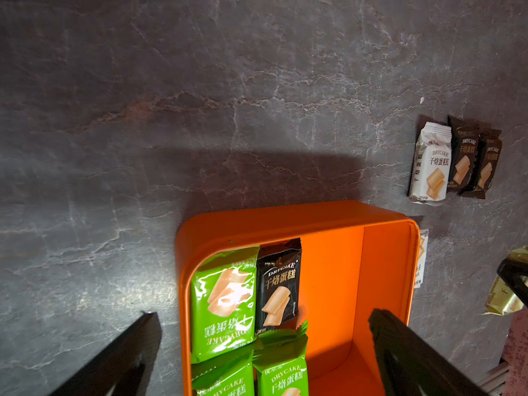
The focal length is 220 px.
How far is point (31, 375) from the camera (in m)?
0.138
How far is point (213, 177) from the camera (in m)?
0.164
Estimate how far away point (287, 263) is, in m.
0.177
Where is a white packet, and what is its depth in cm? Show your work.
Position in the image: (432, 155)
Opposite edges: (426, 202), (437, 123)
Size in pixels = sqrt((437 - 426)^2 + (202 - 123)^2) = 80 px
True size: about 8.4 cm
Distance = focal length * true size / size in pixels = 220 * 8.4 / 80 = 23.1 cm
